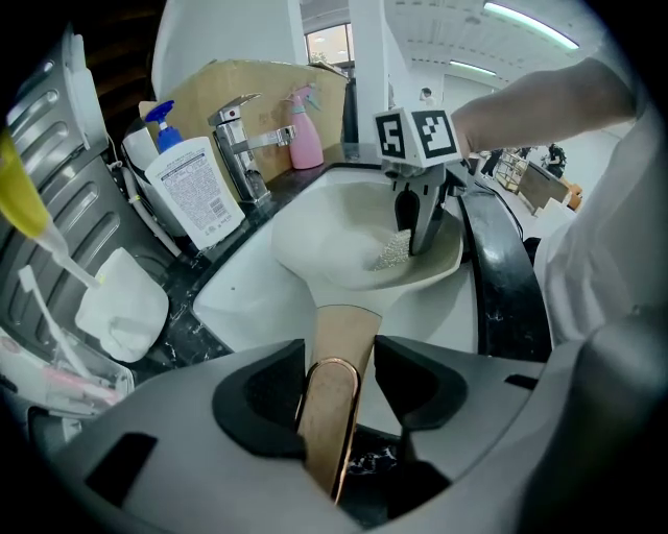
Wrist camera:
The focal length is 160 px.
Query: How far do you reckon the chrome tap near 246,145 is from the scrubber near 394,250? Reply in plain English.
Result: Estimated: 263 millimeters.
Query: what depth is the spot at 237,255 at
Reply in plain English.
Result: Close to 216 millimeters.
Query: Between the spot at 342,321 and the scrubber near 394,250, which is further from where the shot was taken? Reply in plain English.
Result: The more distant is the scrubber near 394,250.
Query: What's the length of the vector from the spot at 468,208 to the spot at 460,281? Reply in plain English.
Result: It's about 146 millimeters.
Query: How far back is the spot at 460,281 relative to the spot at 355,358, as seen by the camera? Reply in plain English.
Result: That's about 35 millimeters.
Query: Find the distance between the chrome tap near 246,145 and the camera. Reply in plain English.
Result: Looks like 179 millimeters.
Query: Given 500 millimeters, is the spot at 405,247 nearer the camera than that?
Result: Yes.
Query: Next, the distance between the spot at 405,247 and the spot at 237,255. Reply in plain English.
Result: About 248 millimeters.
